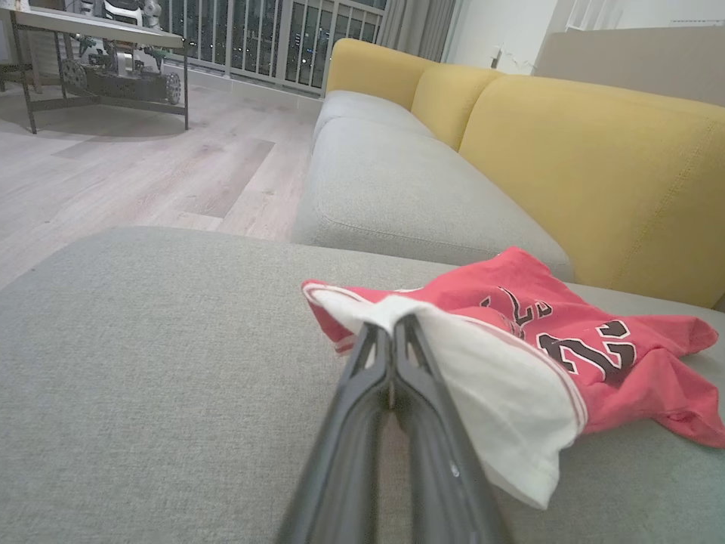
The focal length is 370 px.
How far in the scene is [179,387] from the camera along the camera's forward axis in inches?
9.53

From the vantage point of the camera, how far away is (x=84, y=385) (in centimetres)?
23.4

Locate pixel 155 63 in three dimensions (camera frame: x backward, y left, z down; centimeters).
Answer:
(-262.3, 140.5, -142.1)

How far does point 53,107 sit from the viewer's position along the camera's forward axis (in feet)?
5.63

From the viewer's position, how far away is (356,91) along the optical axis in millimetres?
2696

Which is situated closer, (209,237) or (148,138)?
(209,237)

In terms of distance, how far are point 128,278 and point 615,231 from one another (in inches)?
31.40

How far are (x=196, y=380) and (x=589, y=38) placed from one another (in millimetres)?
1748

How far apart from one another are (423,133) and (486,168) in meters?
0.47

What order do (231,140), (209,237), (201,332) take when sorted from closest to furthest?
(201,332) < (209,237) < (231,140)

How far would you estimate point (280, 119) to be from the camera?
3049mm

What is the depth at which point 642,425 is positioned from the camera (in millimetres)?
276

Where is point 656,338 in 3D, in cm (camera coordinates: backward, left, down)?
(-31.1, -26.8, 6.0)

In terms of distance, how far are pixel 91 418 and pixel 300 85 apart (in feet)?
13.15

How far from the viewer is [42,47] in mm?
2310

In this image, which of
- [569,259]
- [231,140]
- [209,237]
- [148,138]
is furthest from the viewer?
[231,140]

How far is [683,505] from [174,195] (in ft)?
5.04

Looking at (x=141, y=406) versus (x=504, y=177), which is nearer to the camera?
(x=141, y=406)

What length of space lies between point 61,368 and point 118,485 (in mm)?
103

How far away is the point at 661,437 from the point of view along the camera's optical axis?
0.885 ft

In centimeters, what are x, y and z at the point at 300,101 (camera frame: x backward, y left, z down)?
(-360.6, 58.3, -161.6)

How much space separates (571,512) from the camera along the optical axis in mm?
209

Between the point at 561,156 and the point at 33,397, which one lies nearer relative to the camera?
the point at 33,397
